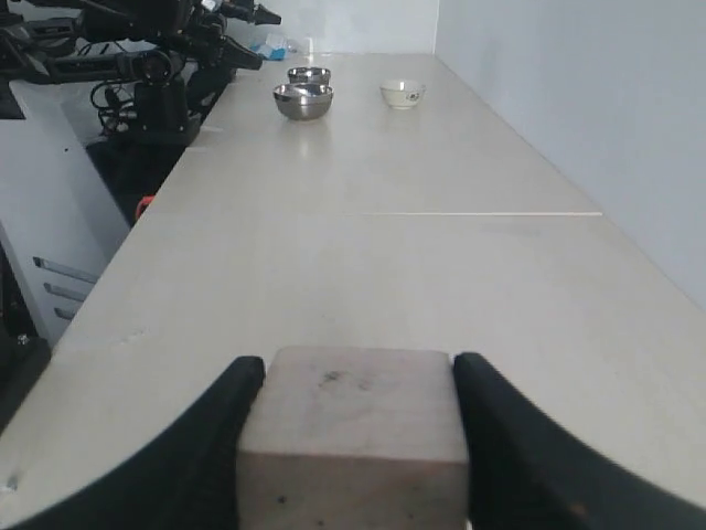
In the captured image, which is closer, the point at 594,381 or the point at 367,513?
the point at 367,513

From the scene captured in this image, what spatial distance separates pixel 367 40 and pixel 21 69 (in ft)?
3.950

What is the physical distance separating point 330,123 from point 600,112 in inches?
22.55

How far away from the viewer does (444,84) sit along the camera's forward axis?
1542 mm

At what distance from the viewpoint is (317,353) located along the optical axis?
13.0 cm

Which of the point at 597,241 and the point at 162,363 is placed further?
the point at 597,241

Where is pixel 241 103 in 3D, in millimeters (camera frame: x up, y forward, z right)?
(347, 1344, -271)

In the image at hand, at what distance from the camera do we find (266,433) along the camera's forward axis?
3.91 inches

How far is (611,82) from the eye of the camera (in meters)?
0.794

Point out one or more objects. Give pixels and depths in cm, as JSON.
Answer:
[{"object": "white bowl", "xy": [400, 94], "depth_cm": 131.0}]

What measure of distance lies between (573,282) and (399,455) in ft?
2.040

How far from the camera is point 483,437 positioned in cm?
9.5

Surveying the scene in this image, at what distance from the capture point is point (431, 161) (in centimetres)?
100.6

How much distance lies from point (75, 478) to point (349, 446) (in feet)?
1.302

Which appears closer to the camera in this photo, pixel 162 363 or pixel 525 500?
pixel 525 500

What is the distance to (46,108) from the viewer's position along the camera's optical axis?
1144 mm

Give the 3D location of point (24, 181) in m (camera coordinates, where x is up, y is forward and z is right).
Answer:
(0.135, 1.192, -0.708)

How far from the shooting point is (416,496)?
0.093 meters
